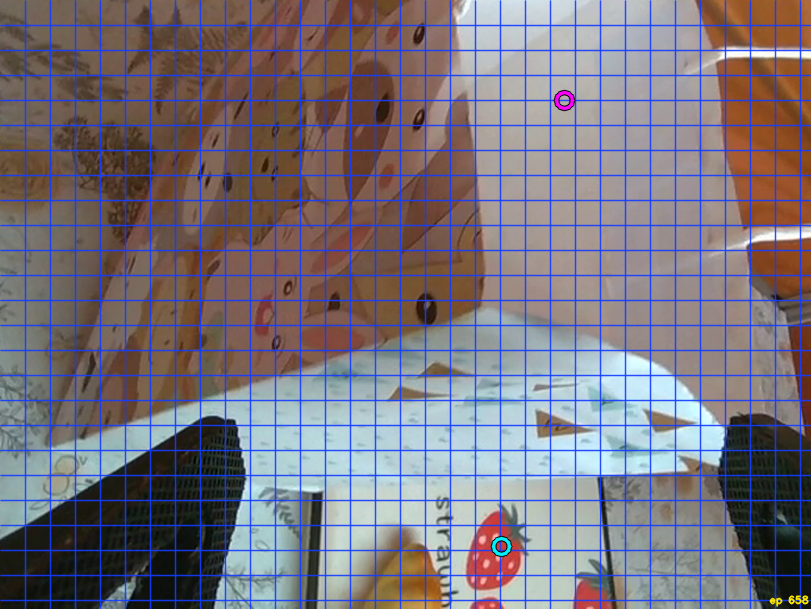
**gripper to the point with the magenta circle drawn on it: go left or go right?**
right

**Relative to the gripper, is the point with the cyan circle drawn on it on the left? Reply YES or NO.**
NO

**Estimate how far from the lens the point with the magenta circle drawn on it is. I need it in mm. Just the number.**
267

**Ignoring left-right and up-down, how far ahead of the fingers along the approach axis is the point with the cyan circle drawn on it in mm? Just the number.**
208

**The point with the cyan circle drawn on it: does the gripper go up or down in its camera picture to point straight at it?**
down

